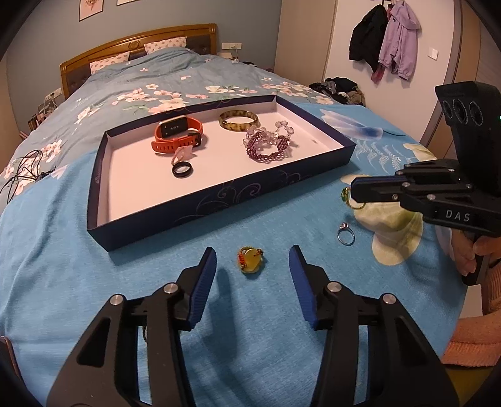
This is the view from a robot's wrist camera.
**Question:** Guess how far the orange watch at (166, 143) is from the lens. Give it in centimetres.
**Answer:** 20.6 centimetres

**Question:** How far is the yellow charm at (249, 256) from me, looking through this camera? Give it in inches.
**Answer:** 5.2 inches

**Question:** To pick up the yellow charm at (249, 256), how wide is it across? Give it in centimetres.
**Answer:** 1.7 centimetres

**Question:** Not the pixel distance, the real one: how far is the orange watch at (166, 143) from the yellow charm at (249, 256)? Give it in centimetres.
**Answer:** 16.5 centimetres

